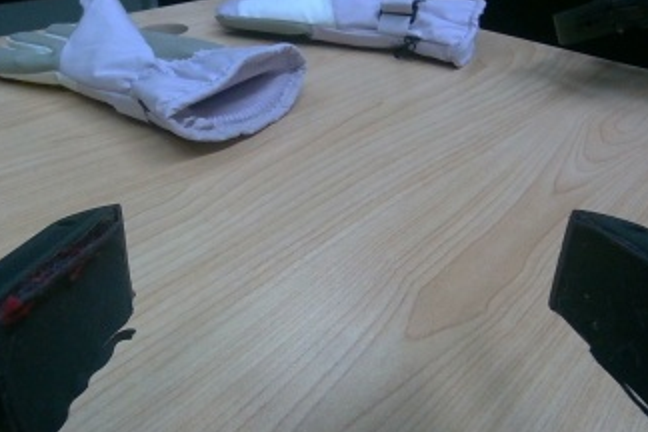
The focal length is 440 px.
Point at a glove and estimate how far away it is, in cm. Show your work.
Location: (345, 13)
Edges: (228, 0), (474, 32)
Span in the image = √((474 - 228)² + (32 - 0)²) = 248 px
True span ≈ 22.6 cm
Depth = focal length · true span / span in the image = 440 · 22.6 / 248 = 40.1 cm
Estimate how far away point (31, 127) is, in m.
0.27
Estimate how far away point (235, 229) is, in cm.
19.7
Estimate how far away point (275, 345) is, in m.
0.15
